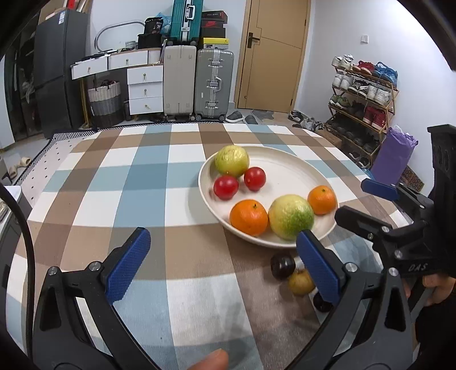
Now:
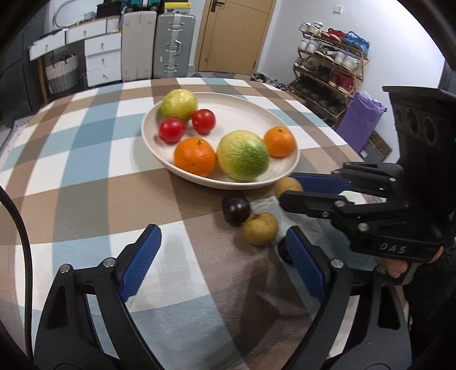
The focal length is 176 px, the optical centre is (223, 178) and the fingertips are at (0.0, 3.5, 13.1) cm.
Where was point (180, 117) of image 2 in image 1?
[234, 175]
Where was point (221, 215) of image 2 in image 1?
[269, 270]
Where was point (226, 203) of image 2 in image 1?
[275, 260]
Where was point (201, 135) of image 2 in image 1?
[252, 192]
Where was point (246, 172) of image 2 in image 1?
[294, 234]
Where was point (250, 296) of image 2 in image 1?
[286, 336]
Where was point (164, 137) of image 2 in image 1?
[219, 194]
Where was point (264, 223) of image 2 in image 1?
[305, 278]
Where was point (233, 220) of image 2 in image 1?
[279, 275]
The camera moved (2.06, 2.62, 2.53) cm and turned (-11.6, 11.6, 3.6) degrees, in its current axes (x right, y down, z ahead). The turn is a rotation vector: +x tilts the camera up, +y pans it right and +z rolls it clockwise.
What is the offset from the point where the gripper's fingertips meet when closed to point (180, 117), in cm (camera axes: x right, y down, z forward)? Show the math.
Match in image 1: (234, 175)
Lens distortion: too large to triangulate
Depth ≈ 22.7 cm
Right of the camera ≈ -5.9 cm
Down from the camera ≈ -8.4 cm
From the fingertips = (right, down, depth) - fingertips = (-5.9, -8.4, 22.7) - (0.0, 3.5, 13.1) = (-5.9, -11.9, 9.6) cm
Between the fingers? no
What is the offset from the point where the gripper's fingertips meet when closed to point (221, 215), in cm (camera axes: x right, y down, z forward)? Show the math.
Match in image 1: (269, 270)
Lens distortion: too large to triangulate
Depth ≈ 17.3 cm
Right of the camera = (x - centre x) * depth / focal length = (221 - 223) * 17.3 / 176 = -0.2 cm
Down from the camera = (y - centre y) * depth / focal length = (215 - 178) * 17.3 / 176 = 3.6 cm
From the fingertips = (right, down, depth) - fingertips = (-0.2, 3.6, 17.3) - (0.0, 3.5, 13.1) = (-0.2, 0.1, 4.2) cm
Between the fingers? no
